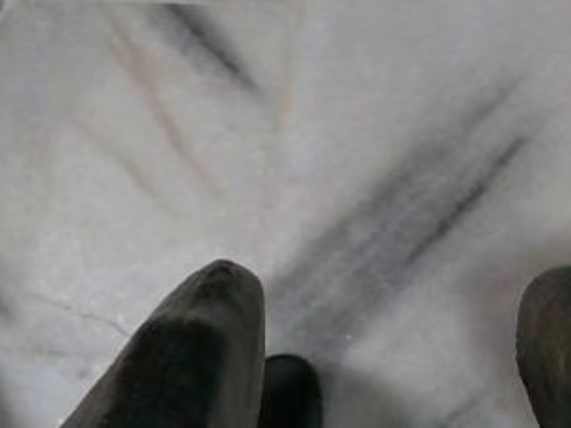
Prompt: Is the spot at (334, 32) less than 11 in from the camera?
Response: no

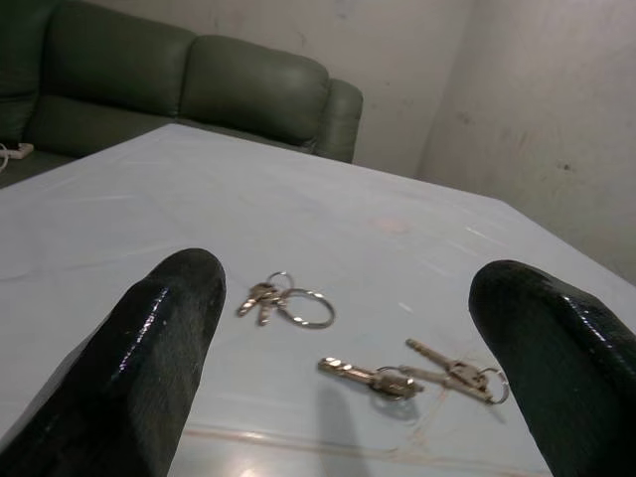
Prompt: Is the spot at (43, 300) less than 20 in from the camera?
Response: yes

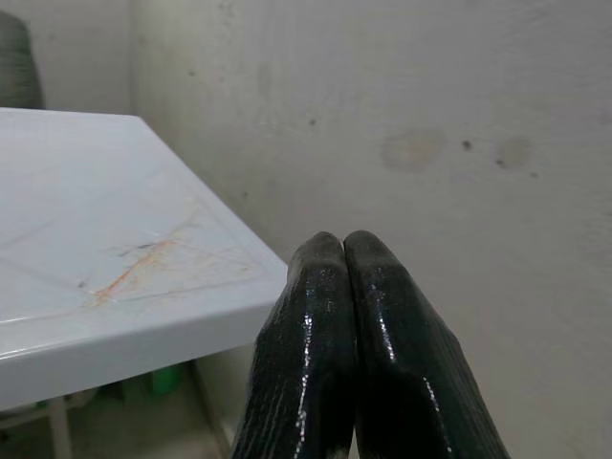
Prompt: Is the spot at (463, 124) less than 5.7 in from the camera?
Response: no

